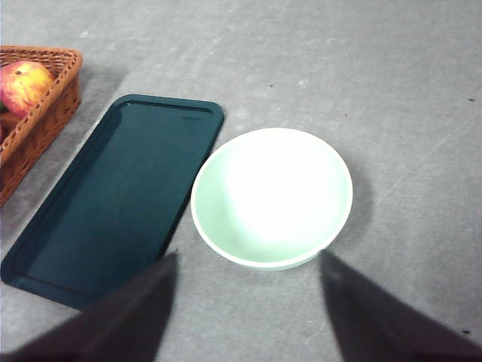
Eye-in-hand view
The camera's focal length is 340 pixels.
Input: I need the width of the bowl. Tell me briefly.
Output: Maybe 5.3 inches.
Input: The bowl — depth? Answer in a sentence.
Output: The depth is 13.8 inches.
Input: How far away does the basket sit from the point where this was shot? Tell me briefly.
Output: Maybe 16.0 inches.
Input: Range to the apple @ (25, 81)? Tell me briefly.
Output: Roughly 16.5 inches.
